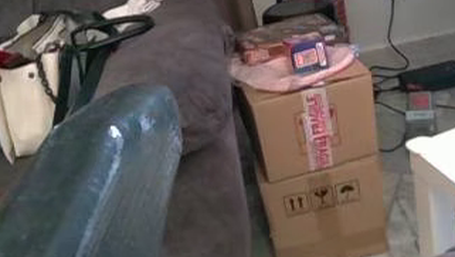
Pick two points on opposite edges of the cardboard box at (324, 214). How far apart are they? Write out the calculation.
Physical size: about 23.5 cm
Edge pixels: (269, 222), (383, 207)
Size in pixels = sqrt((383 - 269)^2 + (222 - 207)^2) = 115 px
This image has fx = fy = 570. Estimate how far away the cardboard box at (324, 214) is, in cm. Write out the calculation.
Distance from the camera = focal length * physical size / size in pixels = 570 * 23.5 / 115 = 116.5 cm
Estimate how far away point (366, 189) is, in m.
1.14
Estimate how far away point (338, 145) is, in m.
1.09
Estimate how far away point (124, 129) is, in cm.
7.5
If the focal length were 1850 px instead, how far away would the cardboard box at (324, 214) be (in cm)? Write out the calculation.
Distance from the camera = focal length * physical size / size in pixels = 1850 * 23.5 / 115 = 378.0 cm
